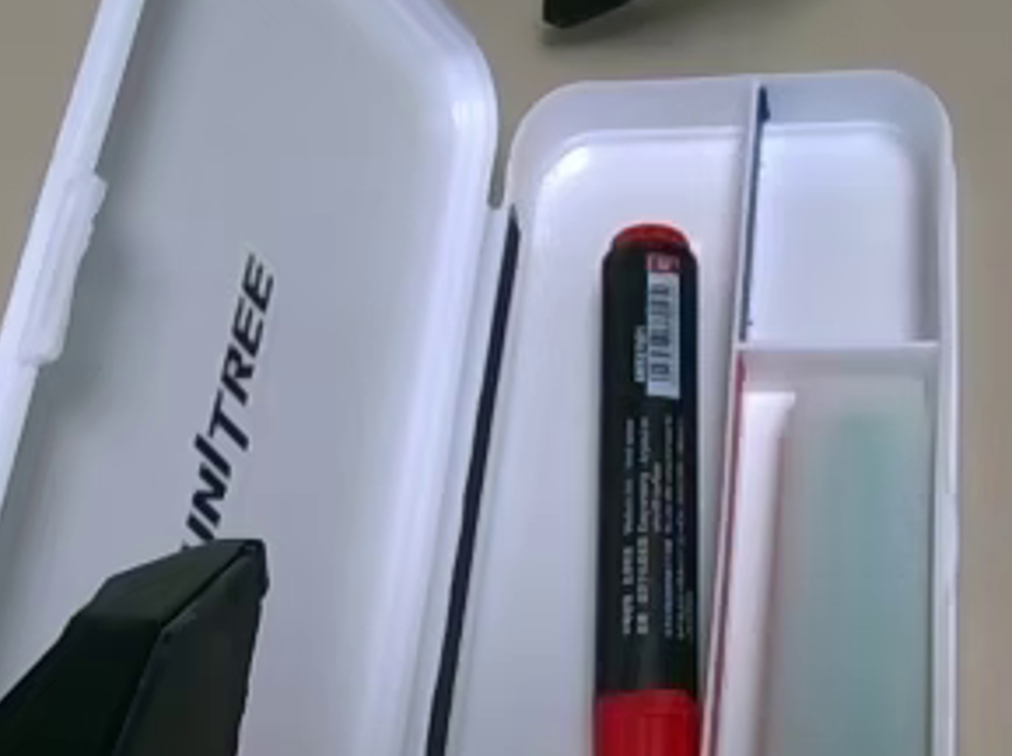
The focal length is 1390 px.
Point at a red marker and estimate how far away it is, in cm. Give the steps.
Pixel: (649, 376)
Edges: (600, 565), (695, 565)
Size in pixels = 695 − 600 = 95 px
Actual size ≈ 1.6 cm
Depth = focal length × actual size ÷ size in pixels = 1390 × 1.6 ÷ 95 = 23.4 cm
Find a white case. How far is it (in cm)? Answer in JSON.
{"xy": [267, 180], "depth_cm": 23.1}
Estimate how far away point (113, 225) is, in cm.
20.2
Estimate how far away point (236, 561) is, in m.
0.118
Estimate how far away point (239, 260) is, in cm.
22.4
